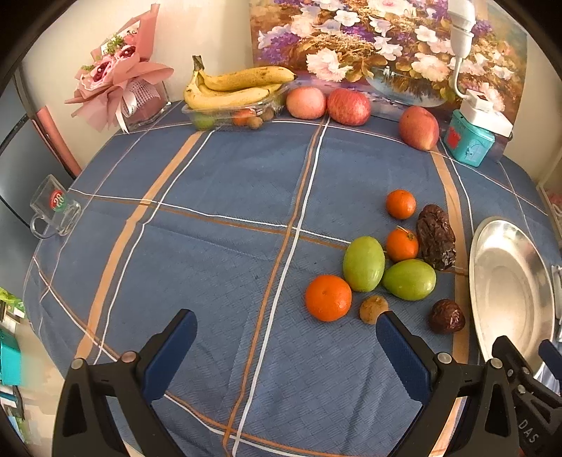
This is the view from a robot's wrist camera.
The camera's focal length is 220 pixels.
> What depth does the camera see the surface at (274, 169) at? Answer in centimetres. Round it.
28 cm
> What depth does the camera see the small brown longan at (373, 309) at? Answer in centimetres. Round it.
16 cm
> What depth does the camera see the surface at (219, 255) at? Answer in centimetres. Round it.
22 cm
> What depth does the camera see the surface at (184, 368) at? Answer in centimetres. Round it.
16 cm
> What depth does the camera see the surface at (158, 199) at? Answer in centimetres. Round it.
27 cm
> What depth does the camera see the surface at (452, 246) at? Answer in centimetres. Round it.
16 cm
